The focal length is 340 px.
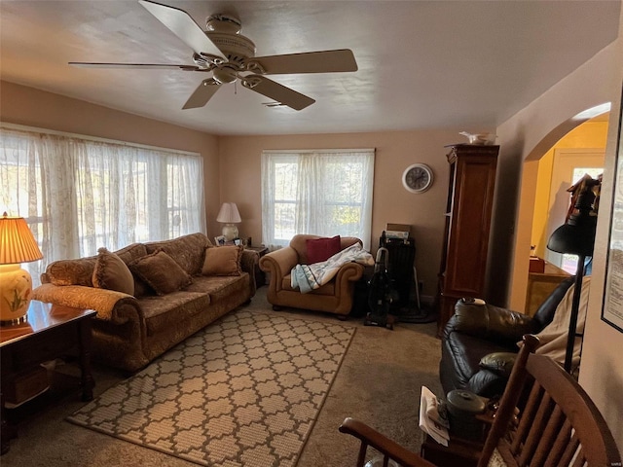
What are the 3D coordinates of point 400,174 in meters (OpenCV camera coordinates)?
(1.23, -0.81, 4.66)

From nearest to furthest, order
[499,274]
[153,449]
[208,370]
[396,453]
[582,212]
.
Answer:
[396,453]
[582,212]
[153,449]
[208,370]
[499,274]

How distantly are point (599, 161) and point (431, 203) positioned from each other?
6.01 ft

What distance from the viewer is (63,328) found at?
215 centimetres

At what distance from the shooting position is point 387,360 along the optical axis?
296cm

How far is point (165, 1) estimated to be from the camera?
4.94ft

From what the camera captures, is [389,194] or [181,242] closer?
[181,242]

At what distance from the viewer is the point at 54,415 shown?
2.14m

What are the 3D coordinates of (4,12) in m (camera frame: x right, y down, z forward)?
(-1.47, -1.06, 1.61)

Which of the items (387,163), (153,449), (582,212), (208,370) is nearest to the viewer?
(582,212)

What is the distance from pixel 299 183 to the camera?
199 inches

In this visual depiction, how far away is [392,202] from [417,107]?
1.70m

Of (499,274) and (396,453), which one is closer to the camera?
(396,453)

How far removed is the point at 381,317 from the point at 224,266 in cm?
191

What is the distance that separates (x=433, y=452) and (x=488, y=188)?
2.46m

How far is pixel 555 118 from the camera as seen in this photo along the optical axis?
2.40m

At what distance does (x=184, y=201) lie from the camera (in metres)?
4.71

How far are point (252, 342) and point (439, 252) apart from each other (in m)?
2.80

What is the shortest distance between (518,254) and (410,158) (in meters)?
2.02

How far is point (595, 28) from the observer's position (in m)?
1.59

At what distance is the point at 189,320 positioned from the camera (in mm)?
3197

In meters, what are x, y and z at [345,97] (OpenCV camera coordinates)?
(0.29, -1.18, 2.93)

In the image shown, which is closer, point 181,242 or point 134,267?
point 134,267
